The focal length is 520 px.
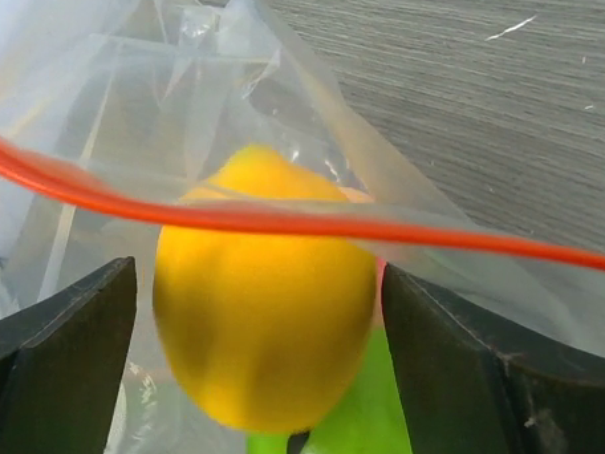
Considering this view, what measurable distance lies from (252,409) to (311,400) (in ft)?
0.051

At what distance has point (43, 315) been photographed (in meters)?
0.098

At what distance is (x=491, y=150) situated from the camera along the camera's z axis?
0.272 meters

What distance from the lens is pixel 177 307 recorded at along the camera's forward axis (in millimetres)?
136

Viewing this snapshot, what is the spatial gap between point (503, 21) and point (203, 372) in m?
0.245

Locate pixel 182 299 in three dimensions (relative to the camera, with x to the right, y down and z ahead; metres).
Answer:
(-0.031, 0.019, 0.135)

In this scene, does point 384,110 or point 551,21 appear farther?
point 384,110

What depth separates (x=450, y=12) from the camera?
0.300 m

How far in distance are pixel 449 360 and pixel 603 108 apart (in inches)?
7.83

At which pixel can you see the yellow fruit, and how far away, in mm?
(266, 309), 130 mm

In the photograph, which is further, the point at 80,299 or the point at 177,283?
the point at 177,283

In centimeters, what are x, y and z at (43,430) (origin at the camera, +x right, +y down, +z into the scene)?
(-4.4, 3.5, 8.7)

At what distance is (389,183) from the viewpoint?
301 millimetres

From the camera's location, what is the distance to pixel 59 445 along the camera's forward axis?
9.4 cm

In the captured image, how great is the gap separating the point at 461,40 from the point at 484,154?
6.9 centimetres

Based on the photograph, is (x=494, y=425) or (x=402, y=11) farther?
(x=402, y=11)

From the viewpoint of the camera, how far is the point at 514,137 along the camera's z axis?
26.6 cm

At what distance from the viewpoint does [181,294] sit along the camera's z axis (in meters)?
0.135

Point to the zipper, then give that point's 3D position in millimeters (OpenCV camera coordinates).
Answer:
(285, 223), at (-4, -1, 131)
